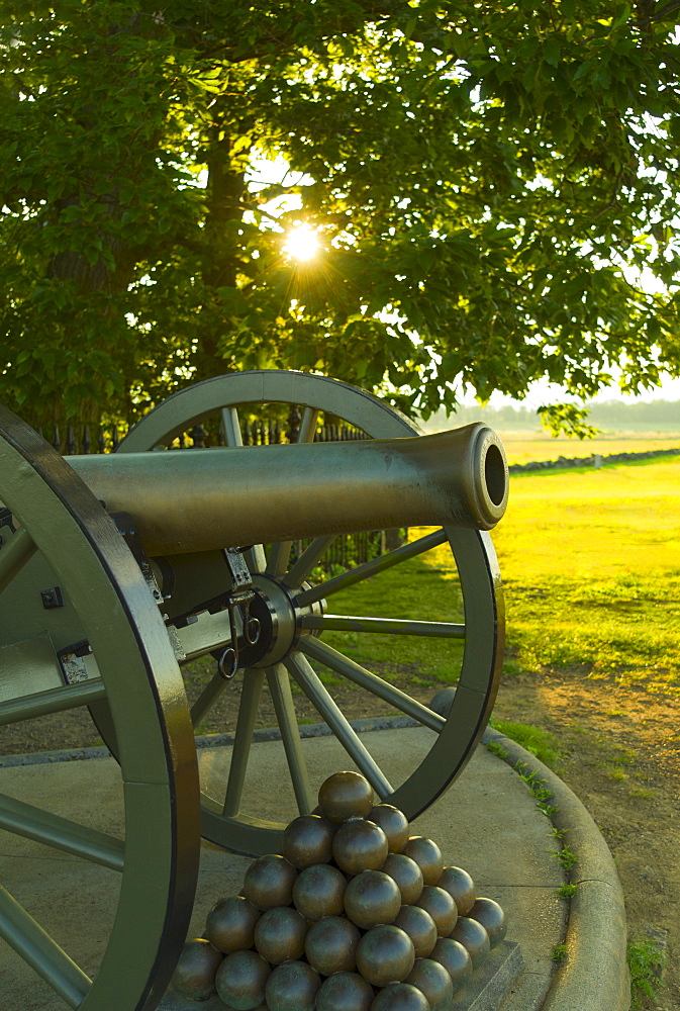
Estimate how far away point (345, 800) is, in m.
2.729
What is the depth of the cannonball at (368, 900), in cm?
245.1
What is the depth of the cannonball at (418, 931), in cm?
249.4
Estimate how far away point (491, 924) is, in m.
2.803
